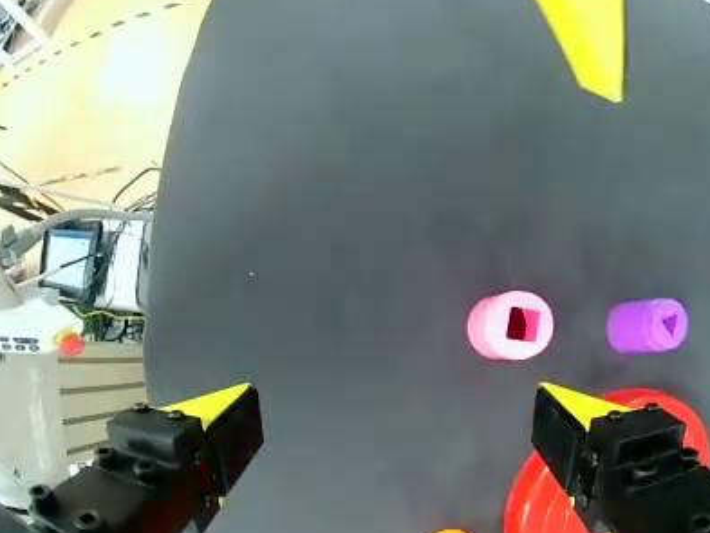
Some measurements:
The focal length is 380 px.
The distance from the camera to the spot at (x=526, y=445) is 20.9 cm.
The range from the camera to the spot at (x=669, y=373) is 20.1 cm.
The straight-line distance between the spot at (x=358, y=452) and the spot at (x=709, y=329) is 28.2 cm.
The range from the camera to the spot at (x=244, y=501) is 22.5 cm.
